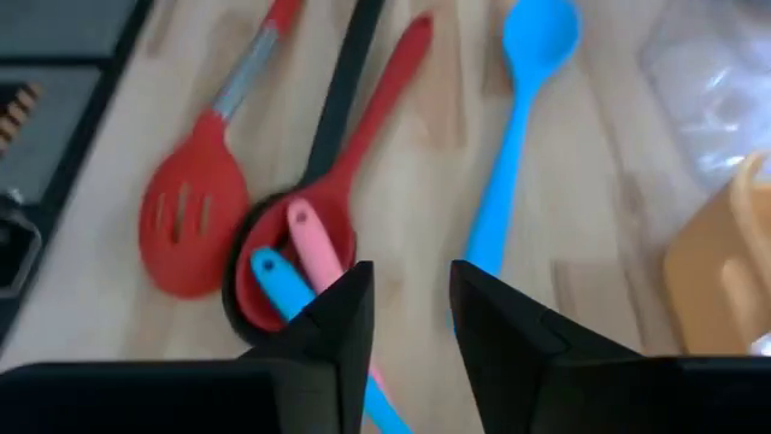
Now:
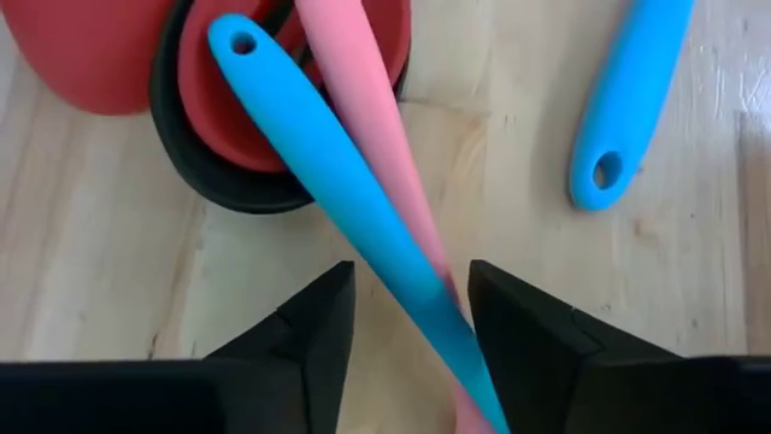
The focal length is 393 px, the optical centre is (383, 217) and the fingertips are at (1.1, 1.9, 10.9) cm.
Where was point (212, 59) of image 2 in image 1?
[252, 274]
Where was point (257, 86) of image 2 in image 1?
[274, 285]
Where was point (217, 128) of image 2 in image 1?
[252, 313]
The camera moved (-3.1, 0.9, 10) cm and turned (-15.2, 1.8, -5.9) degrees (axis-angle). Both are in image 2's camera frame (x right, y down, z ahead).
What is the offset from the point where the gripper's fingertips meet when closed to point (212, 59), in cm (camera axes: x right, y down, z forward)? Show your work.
Match in image 1: (252, 274)
Lens distortion: small
With the camera's turn undone = (252, 274) rotated by (15.2, -1.8, 5.9) degrees = (238, 155)
Disparity in y = 155 - 59 = 96 px
Pixels from centre = 155 - 217 = -62 px
Depth = (focal length * move down - pixels from centre * move ahead) / disparity = (393 * 0.9 - (-62) * 10) / 96 = (353.7 - (-620)) / 96 = 973.7 / 96 = 10.1 cm
Right of the camera = (x - centre x) * depth / focal length = (212 - 383) * 10.1 / 393 = -4.4 cm
Down from the camera = (y - centre y) * depth / focal length = (59 - 217) * 10.1 / 393 = -4.1 cm
Offset = (right, down, depth) - fingertips = (-4.4, -4.1, 10.1) - (1.1, 1.9, 10.9) = (-5.5, -6.0, -0.8) cm
Is that point where the fingertips would close? no
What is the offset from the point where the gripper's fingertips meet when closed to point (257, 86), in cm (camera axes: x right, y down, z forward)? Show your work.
Match in image 1: (274, 285)
Lens distortion: small
With the camera's turn undone = (274, 285) rotated by (15.2, -1.8, 5.9) degrees = (260, 168)
Disparity in y = 168 - 86 = 82 px
Pixels from centre = 168 - 217 = -49 px
Depth = (focal length * move down - pixels from centre * move ahead) / disparity = (393 * 0.9 - (-49) * 10) / 82 = (353.7 - (-490)) / 82 = 843.7 / 82 = 10.3 cm
Right of the camera = (x - centre x) * depth / focal length = (257 - 383) * 10.3 / 393 = -3.3 cm
Down from the camera = (y - centre y) * depth / focal length = (86 - 217) * 10.3 / 393 = -3.4 cm
Offset = (right, down, depth) - fingertips = (-3.3, -3.4, 10.3) - (1.1, 1.9, 10.9) = (-4.4, -5.3, -0.6) cm
Is that point where the fingertips would close? no
